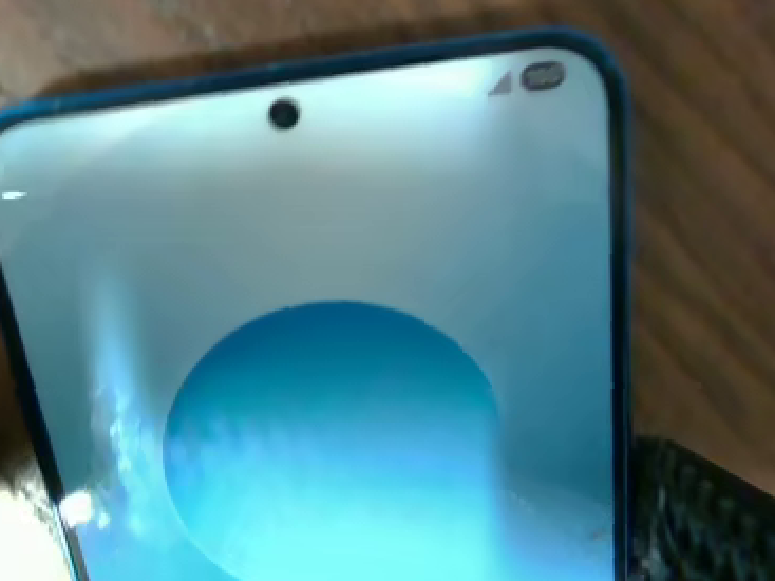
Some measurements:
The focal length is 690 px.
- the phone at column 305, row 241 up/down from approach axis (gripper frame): up by 33 mm
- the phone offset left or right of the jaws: right by 2 mm
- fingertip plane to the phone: 5 mm
